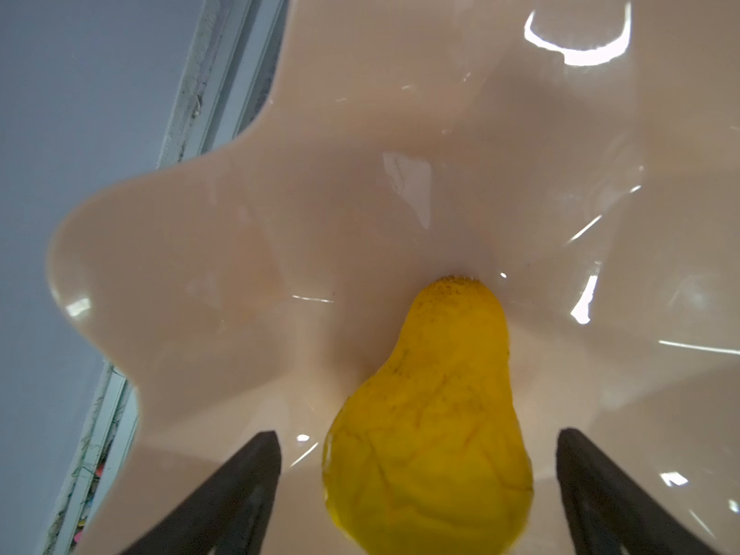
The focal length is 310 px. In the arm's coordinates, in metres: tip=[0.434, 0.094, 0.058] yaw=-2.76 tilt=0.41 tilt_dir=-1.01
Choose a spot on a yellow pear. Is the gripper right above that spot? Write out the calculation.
Yellow pear: at (425, 459)
Spot straight below the gripper: (408, 449)
Gap right in the image ≈ 0.005 m
Gap up in the image ≈ 0.010 m (as if seen from straight overhead; perspective puts the point's pixel below the landing spot)
Image right, in the arm's axes = (cos(yaw), sin(yaw)) = (cos(-2.76), sin(-2.76)) = (-0.928, -0.372)
Image up, in the arm's axes = (-sin(yaw), cos(yaw)) = (0.372, -0.928)
Move = gap right × image right + gap up × image up = 0.005 × (-0.928, -0.372) + 0.010 × (0.372, -0.928) = (-0.001, -0.011) m
Goal = tip + move = (0.434, 0.094) + (-0.001, -0.011) = (0.433, 0.083) m
Length of the move = √((-0.001)² + (-0.011)²) = 0.011 m
Lined up (within 0.02 m)? 0.011 < 0.02, so yes
